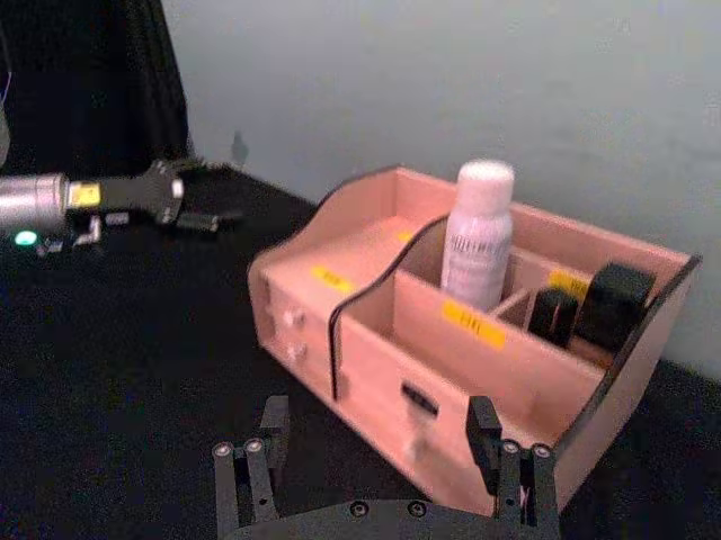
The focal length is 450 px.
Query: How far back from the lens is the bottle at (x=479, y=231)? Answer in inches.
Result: Looks like 11.3 in.
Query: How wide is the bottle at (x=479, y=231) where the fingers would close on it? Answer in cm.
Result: That'd be about 4.2 cm.
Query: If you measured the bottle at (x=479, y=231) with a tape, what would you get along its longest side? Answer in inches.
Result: Approximately 3.9 in.
